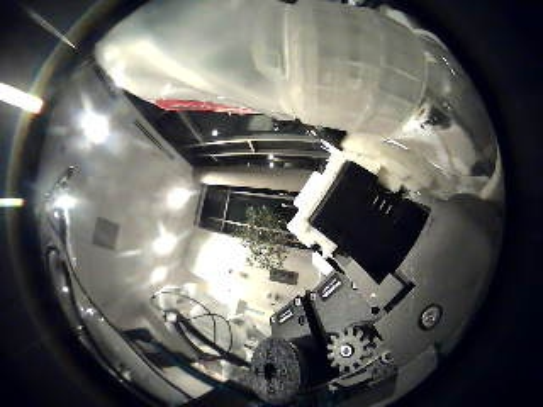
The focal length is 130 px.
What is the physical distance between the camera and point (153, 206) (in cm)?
223.1

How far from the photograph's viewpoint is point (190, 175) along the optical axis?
3324 millimetres

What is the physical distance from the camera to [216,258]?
3.002 meters

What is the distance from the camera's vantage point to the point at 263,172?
2.746 meters

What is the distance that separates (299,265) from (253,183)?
6.922 feet

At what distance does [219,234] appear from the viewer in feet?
10.720

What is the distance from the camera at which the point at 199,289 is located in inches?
17.34

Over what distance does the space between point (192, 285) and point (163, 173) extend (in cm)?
307.5

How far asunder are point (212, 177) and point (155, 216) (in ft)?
5.468

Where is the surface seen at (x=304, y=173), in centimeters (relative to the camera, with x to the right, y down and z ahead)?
(69.8, -52.9, 254.7)

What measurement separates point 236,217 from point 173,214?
1679 mm

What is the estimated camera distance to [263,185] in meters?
2.748

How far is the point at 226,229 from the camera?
11.325 feet

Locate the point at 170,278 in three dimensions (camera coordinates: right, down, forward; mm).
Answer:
(-2614, 2081, 2507)

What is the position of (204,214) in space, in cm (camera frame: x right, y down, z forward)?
(-200.5, 44.7, 370.3)

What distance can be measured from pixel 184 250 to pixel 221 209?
163.6 cm

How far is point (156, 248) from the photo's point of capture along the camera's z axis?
2.267m

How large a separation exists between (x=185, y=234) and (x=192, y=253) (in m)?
0.568
